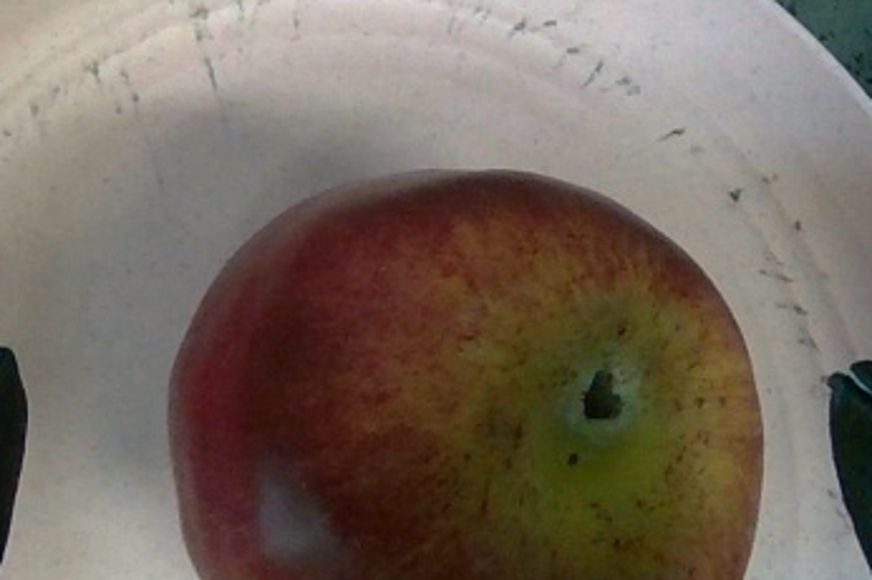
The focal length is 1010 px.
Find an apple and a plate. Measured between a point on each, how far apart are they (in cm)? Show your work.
Apple: pixel (467, 412), depth: about 10.9 cm
Plate: pixel (220, 34), depth: about 19.9 cm
Offset across the image: about 6.5 cm
Depth offset = 19.9 - 10.9 = 9.0 cm
Straight-line distance = sqrt(offset across the image^2 + depth offset^2) = sqrt(6.5^2 + 9.0^2) = 11.1 cm
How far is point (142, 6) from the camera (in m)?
0.19
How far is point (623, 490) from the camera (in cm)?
11.2
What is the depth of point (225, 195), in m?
0.19
